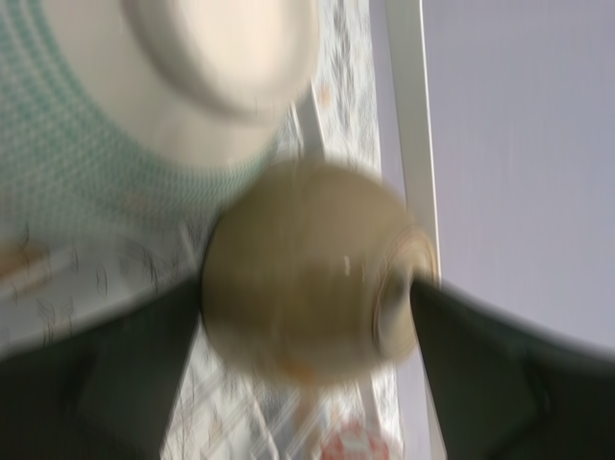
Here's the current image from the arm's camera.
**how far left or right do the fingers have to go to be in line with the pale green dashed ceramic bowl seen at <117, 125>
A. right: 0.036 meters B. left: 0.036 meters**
B. left: 0.036 meters

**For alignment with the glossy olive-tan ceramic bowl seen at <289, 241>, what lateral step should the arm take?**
left: 0.005 meters

